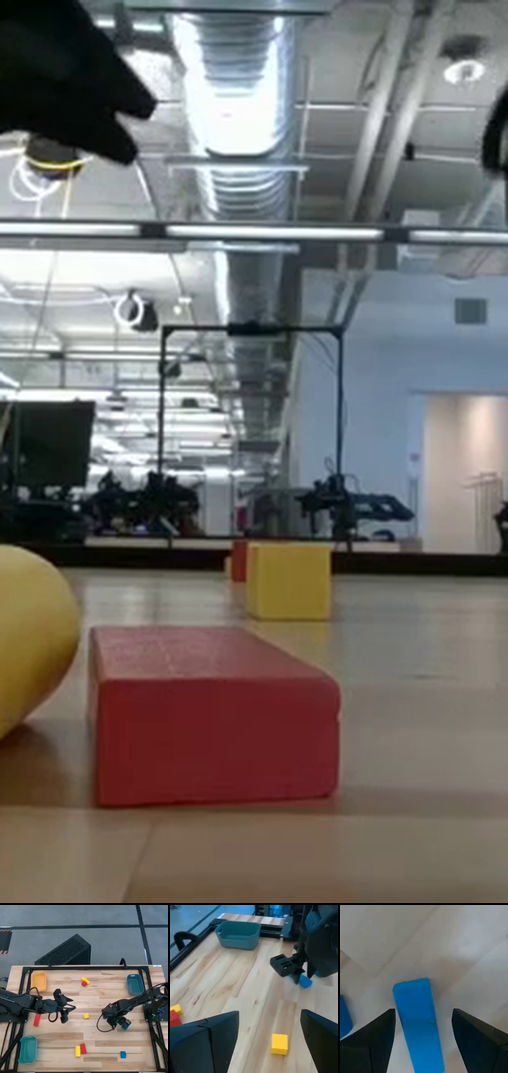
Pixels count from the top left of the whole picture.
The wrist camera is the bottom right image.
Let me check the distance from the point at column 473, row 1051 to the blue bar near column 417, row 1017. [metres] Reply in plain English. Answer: In the real scene, the point at column 473, row 1051 and the blue bar near column 417, row 1017 are separated by 0.039 m, point to point.
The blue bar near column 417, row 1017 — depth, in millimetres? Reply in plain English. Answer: Along the camera's viewing axis, the blue bar near column 417, row 1017 is 102 mm out.
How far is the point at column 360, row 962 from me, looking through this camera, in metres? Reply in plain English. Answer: The depth of the point at column 360, row 962 is 0.100 m.
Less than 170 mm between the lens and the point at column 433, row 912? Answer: yes
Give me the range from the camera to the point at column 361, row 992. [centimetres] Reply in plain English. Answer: The camera is separated from the point at column 361, row 992 by 10.7 cm.
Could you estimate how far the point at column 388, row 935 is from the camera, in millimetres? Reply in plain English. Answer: The point at column 388, row 935 lies at roughly 96 mm from the camera.
